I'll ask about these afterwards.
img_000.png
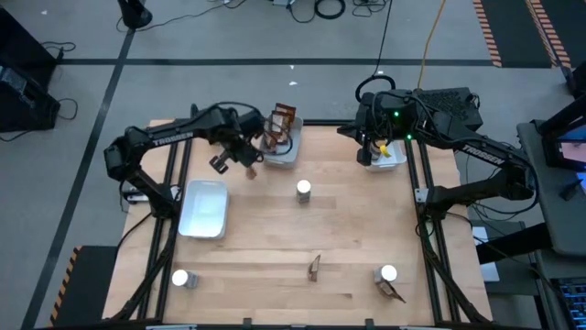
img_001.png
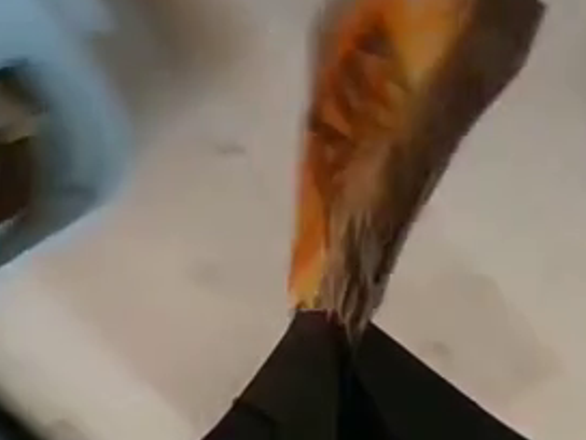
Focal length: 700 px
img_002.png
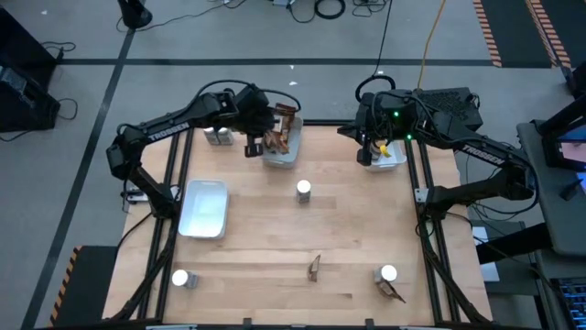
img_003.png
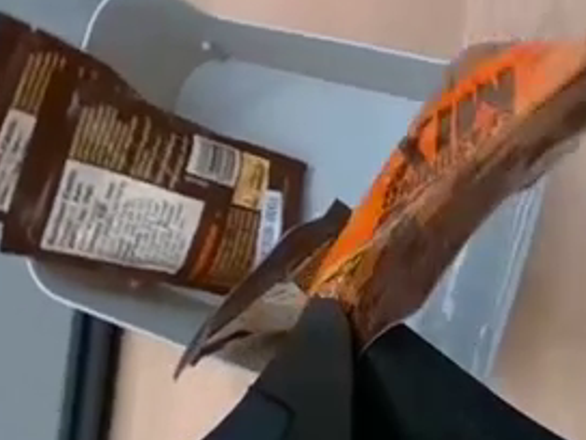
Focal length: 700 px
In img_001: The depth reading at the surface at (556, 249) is 25cm.
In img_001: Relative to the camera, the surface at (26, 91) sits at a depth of 25cm.
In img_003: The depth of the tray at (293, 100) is 35cm.
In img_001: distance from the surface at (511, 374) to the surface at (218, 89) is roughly 16cm
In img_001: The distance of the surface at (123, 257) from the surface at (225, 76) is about 9cm.
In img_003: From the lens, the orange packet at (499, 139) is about 10cm away.
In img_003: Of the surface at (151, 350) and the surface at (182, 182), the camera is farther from the surface at (151, 350).
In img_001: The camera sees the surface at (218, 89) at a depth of 25cm.
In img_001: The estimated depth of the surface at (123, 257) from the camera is 28cm.
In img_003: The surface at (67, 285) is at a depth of 29cm.
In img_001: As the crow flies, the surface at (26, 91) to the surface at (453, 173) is 16cm.
